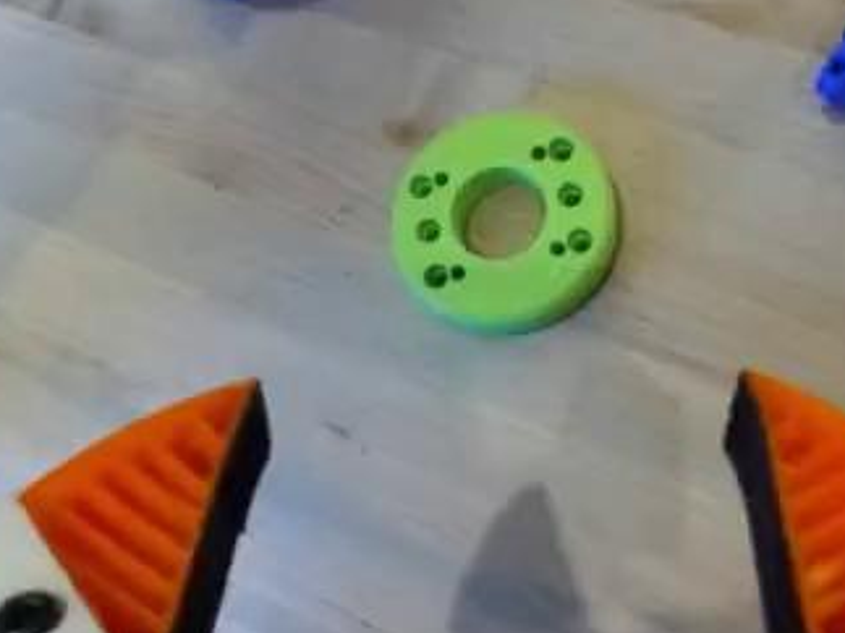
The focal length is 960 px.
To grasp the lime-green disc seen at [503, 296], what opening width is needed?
3.5 inches.
